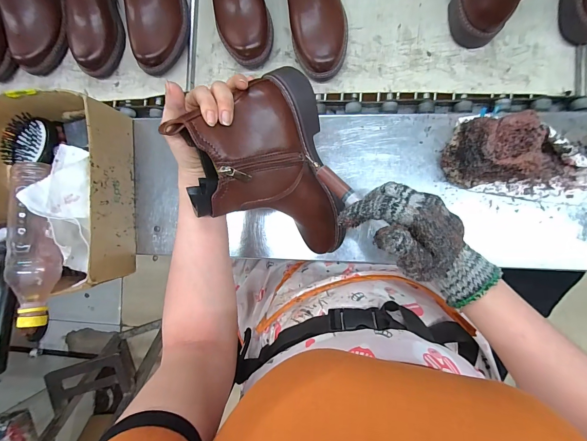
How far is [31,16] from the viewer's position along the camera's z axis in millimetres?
525

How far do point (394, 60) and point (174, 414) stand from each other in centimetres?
54.9

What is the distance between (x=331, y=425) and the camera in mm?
176

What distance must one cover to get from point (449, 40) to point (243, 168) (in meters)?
0.416

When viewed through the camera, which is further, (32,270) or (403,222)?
(32,270)

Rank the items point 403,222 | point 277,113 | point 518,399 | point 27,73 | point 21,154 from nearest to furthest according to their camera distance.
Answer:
point 518,399
point 403,222
point 277,113
point 21,154
point 27,73

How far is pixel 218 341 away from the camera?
1.092ft

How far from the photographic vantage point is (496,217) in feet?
1.488

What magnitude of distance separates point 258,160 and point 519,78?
1.449 ft

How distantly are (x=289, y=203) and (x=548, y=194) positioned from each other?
0.379m

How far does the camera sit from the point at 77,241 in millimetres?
445

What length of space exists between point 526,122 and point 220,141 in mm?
363

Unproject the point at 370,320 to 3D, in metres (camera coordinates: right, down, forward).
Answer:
(0.085, 0.110, 0.336)

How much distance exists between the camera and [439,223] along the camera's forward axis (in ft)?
0.942

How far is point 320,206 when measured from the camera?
1.278 feet

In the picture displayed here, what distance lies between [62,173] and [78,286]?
15.7 centimetres

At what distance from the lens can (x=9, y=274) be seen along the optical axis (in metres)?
0.386

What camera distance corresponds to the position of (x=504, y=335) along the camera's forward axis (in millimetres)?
286

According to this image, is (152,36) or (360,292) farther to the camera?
(152,36)

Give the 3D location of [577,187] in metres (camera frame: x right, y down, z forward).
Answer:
(0.403, -0.047, 0.433)

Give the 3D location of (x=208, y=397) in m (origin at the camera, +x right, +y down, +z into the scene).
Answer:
(-0.073, 0.153, 0.264)

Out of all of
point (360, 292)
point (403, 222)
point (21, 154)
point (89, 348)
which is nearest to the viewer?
point (403, 222)

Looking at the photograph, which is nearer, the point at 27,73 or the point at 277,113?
the point at 277,113
